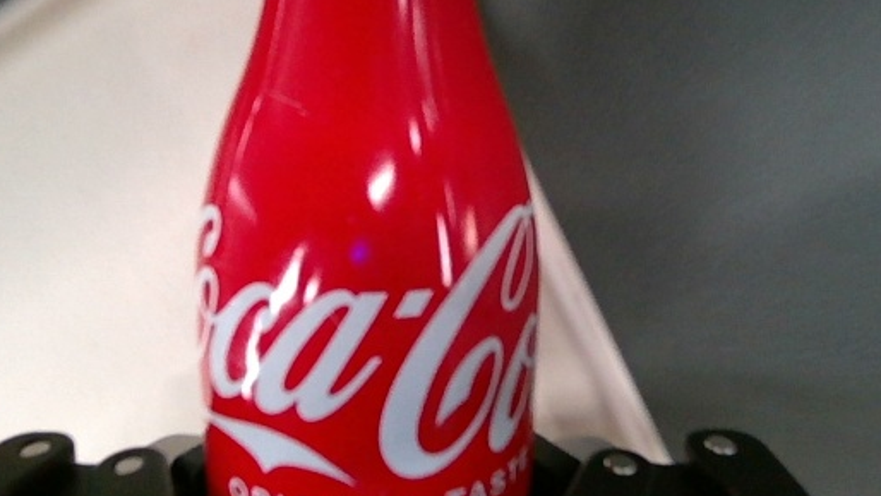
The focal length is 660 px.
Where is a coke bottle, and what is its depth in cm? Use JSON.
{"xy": [369, 277], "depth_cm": 8.1}
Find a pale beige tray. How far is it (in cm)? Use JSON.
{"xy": [41, 151], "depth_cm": 20.7}
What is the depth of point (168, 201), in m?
0.198
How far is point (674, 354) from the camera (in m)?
0.172
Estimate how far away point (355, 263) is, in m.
0.081
